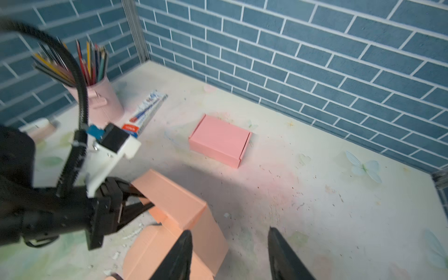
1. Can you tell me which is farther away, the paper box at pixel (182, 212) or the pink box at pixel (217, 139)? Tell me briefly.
The more distant is the pink box.
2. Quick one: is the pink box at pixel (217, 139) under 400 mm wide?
Yes.
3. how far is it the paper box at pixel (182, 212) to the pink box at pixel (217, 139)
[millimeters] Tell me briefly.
~266 mm
